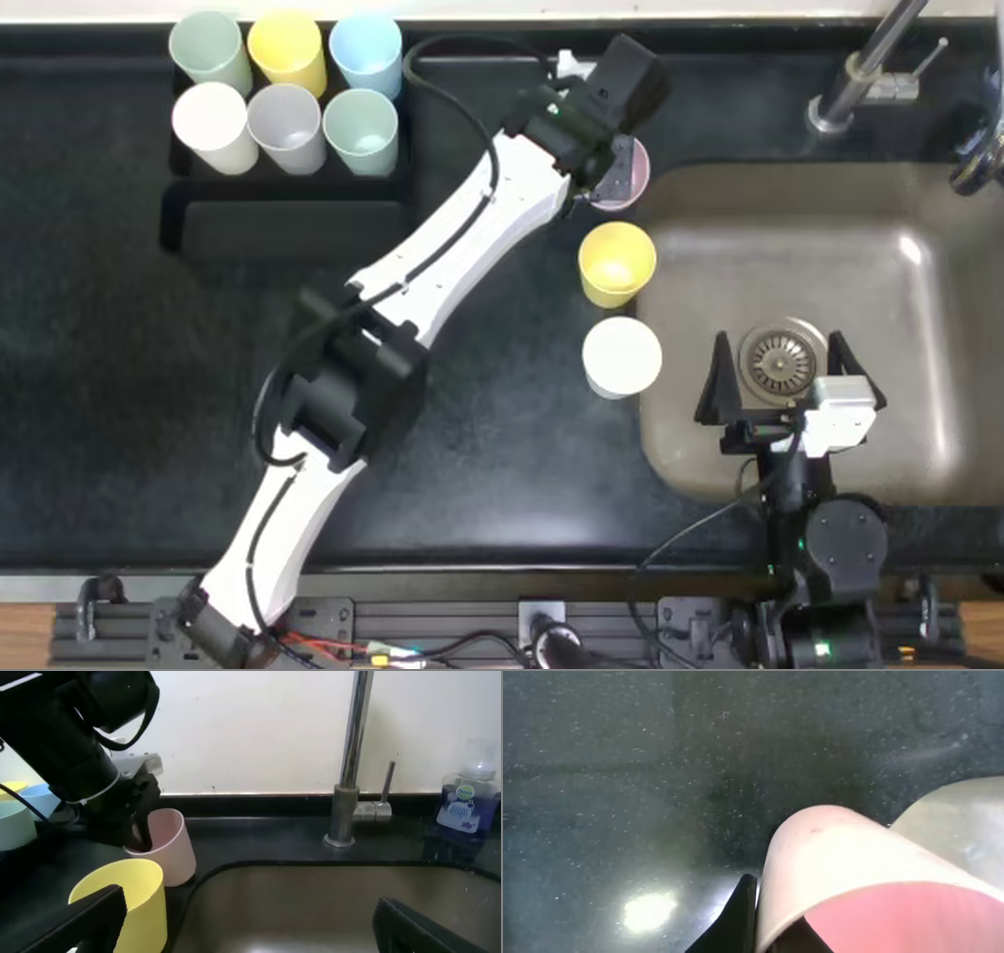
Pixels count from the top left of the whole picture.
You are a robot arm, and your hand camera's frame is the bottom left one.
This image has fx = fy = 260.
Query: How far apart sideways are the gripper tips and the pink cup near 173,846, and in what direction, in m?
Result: 0.090 m to the left, approximately.
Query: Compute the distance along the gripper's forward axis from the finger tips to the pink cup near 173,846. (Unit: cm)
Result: 16.9 cm forward.
